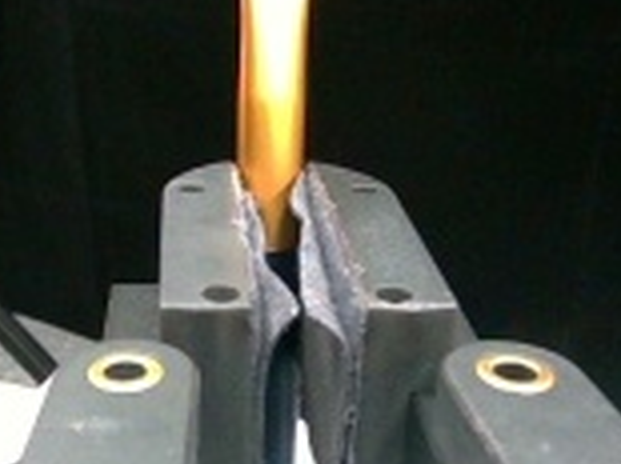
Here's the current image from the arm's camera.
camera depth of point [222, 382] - 0.081 m
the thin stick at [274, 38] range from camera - 0.096 m
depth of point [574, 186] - 1.127 m
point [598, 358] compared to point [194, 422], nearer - point [194, 422]
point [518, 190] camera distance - 1.151 m
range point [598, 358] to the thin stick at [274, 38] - 1.181 m
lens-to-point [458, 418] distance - 0.073 m
